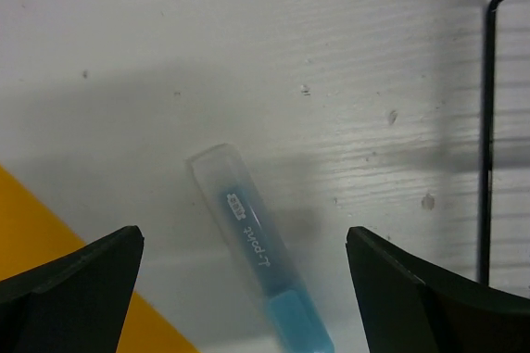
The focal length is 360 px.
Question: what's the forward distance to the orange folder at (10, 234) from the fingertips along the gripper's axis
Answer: 16 mm.

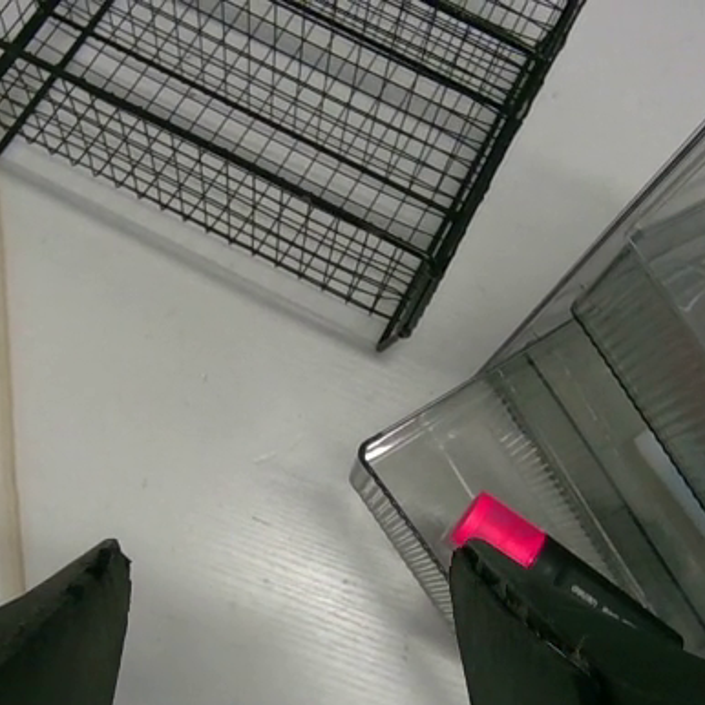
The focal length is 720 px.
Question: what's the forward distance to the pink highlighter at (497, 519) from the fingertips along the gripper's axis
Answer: 92 mm.

